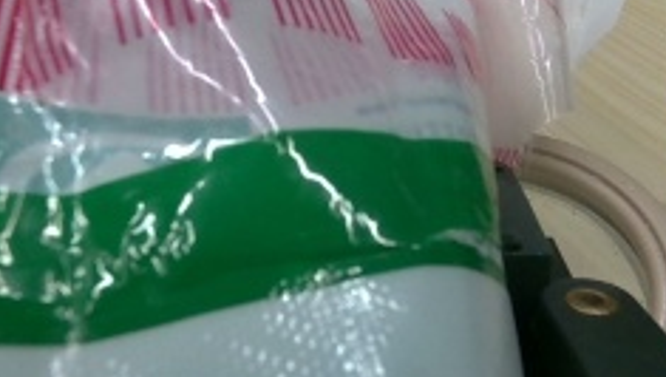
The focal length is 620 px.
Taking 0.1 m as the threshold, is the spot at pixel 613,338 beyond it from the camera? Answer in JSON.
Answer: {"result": false}
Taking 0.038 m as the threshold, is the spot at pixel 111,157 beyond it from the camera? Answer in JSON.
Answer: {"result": true}
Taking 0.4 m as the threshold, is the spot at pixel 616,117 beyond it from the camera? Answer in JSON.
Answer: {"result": false}
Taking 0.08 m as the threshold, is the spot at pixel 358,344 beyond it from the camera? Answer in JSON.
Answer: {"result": false}
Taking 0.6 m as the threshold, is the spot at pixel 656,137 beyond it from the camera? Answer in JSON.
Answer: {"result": false}
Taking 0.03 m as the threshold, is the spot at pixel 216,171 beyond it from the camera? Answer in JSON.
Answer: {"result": true}
